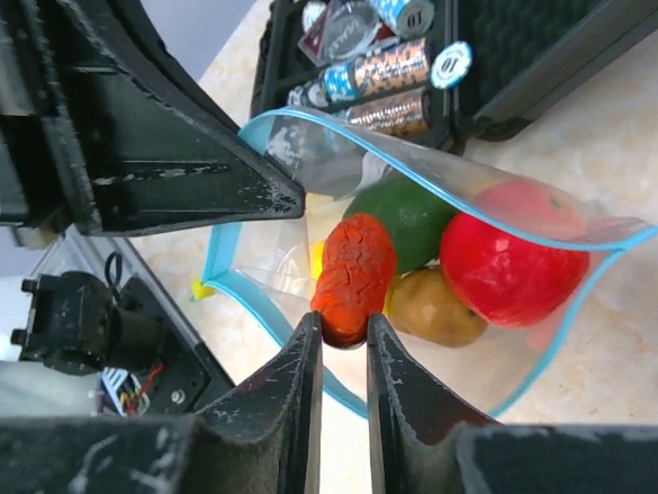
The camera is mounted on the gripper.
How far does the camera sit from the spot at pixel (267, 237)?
It's about 23.3 cm away.
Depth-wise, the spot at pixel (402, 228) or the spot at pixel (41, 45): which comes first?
The spot at pixel (41, 45), by the look of it.
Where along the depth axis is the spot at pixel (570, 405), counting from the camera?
32.3 cm or so.
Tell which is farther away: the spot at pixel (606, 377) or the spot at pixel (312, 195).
The spot at pixel (606, 377) is the farther one.
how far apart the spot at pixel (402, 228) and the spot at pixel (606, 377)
I'd say 20.6 cm.
